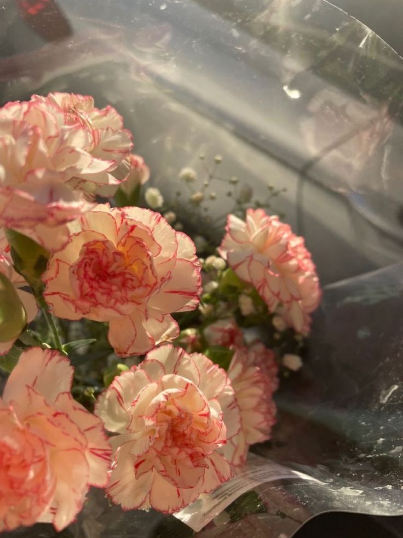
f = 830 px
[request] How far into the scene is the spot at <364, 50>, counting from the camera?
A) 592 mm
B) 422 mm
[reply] B) 422 mm
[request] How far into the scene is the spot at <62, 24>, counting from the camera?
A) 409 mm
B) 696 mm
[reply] A) 409 mm
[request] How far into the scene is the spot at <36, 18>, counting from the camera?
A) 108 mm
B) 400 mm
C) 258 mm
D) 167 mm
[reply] B) 400 mm
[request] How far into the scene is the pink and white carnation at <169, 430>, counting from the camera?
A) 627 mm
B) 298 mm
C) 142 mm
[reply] B) 298 mm
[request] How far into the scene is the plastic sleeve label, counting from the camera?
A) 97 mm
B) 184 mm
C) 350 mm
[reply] C) 350 mm
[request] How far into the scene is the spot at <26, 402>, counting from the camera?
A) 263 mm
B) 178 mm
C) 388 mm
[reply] A) 263 mm
